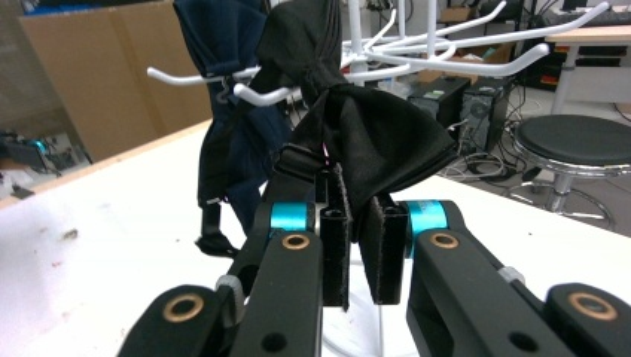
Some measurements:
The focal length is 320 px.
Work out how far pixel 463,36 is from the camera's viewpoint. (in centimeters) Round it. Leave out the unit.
278
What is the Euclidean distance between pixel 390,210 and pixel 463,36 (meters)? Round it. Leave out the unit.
3.22
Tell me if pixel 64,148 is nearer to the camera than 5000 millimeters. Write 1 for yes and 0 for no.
1
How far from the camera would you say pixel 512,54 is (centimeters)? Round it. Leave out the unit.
244
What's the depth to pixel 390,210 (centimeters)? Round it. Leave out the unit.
8
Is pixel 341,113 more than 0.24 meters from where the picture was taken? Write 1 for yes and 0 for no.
0
